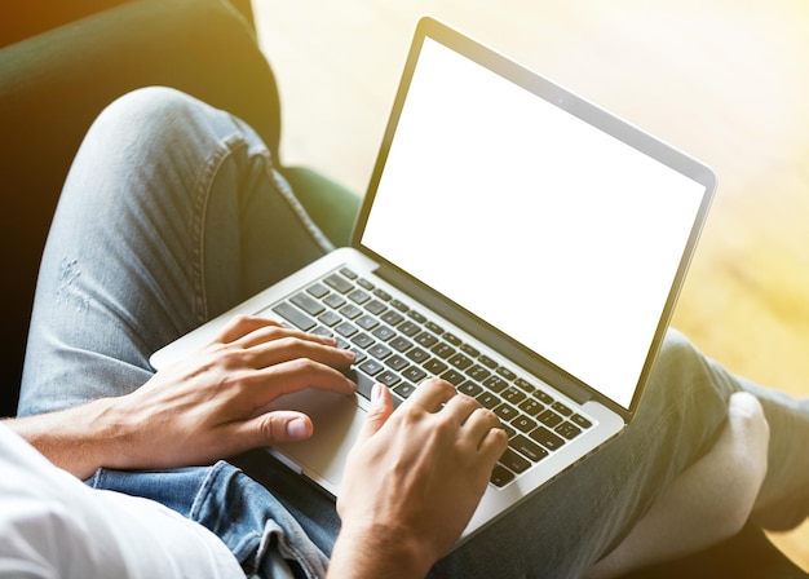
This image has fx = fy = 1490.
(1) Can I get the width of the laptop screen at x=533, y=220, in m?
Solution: Approx. 0.237 m.
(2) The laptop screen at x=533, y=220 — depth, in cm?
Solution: Approx. 105.7 cm.
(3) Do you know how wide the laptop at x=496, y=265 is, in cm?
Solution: Approx. 33.4 cm.
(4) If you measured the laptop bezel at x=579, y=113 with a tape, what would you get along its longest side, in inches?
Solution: Approx. 12.1 in.
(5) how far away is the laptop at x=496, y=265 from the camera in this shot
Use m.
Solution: Approx. 1.081 m.
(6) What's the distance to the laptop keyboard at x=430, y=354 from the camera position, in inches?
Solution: Approx. 42.4 in.
